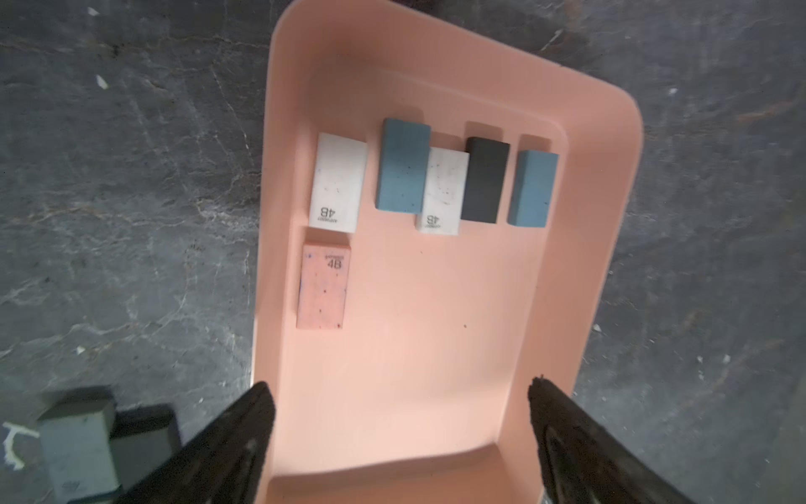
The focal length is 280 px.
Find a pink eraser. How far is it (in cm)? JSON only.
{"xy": [325, 259], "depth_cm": 14.7}
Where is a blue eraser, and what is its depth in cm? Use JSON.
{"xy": [404, 142], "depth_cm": 14.4}
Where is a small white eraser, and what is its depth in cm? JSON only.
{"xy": [340, 170], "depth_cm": 13.9}
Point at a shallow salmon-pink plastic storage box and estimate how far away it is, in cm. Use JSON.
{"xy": [401, 392], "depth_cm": 18.6}
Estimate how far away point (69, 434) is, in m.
0.131
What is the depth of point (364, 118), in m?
0.144
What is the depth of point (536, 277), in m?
0.197
